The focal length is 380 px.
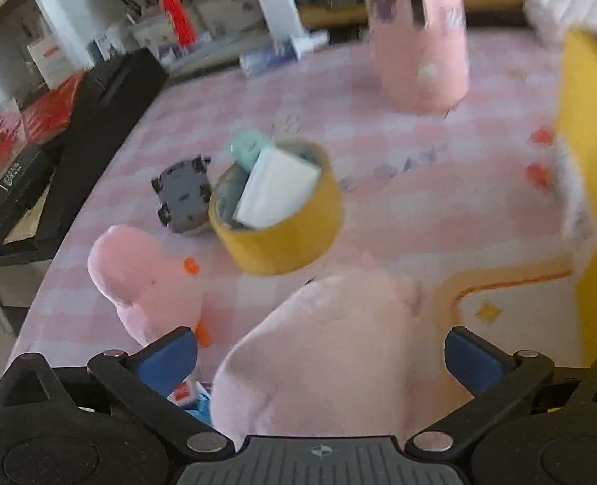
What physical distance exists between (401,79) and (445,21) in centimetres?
6.6

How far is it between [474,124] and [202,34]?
529 millimetres

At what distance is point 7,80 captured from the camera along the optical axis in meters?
0.75

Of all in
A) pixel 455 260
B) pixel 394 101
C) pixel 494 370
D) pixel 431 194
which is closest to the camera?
pixel 494 370

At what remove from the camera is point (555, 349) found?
162mm

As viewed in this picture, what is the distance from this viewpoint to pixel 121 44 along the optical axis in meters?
0.64

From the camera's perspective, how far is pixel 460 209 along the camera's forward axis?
238 millimetres

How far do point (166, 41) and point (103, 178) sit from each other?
35.7 centimetres

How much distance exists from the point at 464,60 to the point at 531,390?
304mm

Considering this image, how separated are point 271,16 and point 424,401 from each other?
468 mm

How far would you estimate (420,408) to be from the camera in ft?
0.55

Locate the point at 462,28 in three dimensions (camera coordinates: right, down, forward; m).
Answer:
(0.134, -0.178, 0.262)

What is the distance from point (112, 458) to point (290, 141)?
23.9 centimetres

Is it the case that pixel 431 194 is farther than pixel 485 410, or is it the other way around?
pixel 431 194

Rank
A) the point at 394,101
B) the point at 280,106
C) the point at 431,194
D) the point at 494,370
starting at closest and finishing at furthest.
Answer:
the point at 494,370, the point at 431,194, the point at 394,101, the point at 280,106

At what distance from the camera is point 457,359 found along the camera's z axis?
0.11 meters

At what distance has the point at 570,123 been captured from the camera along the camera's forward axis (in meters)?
0.17

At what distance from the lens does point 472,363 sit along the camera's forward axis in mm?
103

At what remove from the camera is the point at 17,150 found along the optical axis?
0.46 m

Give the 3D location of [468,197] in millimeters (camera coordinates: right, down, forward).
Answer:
(115, -30, 241)

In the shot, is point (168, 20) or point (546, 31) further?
point (168, 20)

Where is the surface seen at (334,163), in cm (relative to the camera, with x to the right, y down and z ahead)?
(2.8, -6.3, 30.3)

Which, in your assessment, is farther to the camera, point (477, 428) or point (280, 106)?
point (280, 106)
